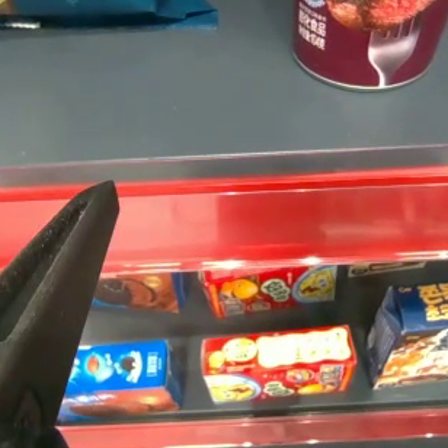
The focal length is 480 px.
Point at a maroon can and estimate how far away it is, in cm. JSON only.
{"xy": [373, 5], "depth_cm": 18.0}
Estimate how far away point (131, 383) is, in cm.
44.2
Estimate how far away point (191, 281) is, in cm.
56.4
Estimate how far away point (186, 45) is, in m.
0.232
